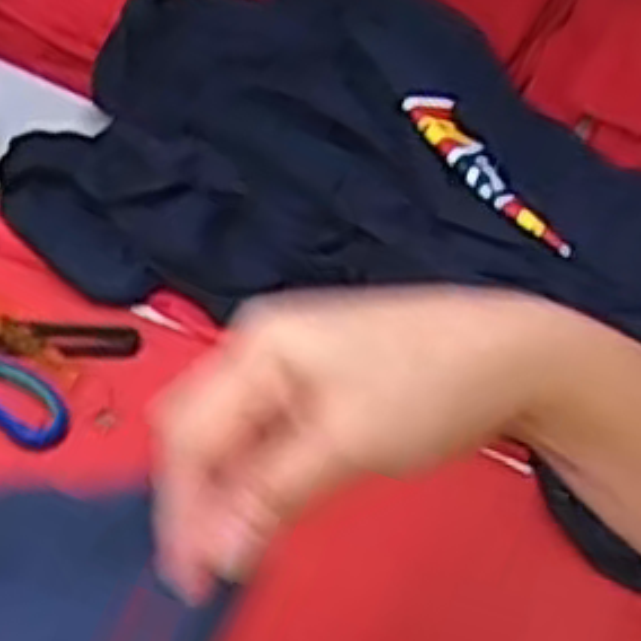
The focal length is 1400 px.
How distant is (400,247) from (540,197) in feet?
0.275

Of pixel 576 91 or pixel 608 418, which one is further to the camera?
pixel 576 91

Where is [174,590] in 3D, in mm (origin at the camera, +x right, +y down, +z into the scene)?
(-43, 80, 413)

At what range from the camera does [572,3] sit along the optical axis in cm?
95.2

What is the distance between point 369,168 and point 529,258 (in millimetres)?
99

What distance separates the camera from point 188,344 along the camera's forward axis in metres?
0.738

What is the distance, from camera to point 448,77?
2.613 feet

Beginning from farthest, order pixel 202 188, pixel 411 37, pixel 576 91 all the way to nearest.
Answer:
pixel 576 91
pixel 411 37
pixel 202 188

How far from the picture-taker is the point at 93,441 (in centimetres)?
68.2

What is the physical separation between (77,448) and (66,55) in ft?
1.027

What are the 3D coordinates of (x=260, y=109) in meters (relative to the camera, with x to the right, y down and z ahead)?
(-0.032, -0.115, 0.774)

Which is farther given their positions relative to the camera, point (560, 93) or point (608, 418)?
point (560, 93)

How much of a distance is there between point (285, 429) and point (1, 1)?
0.562 meters

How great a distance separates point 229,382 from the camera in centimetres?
41.6

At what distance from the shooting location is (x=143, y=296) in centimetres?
75.4

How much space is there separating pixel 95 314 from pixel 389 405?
15.05 inches

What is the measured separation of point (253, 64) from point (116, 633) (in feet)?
1.481

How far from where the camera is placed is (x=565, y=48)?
36.54 inches

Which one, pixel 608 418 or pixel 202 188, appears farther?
pixel 202 188

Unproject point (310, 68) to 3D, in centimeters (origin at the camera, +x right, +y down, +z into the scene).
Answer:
(-0.5, -13.9, 78.0)

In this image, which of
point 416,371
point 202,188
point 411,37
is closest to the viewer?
point 416,371

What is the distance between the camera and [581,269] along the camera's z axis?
719mm

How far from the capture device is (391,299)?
0.408 meters
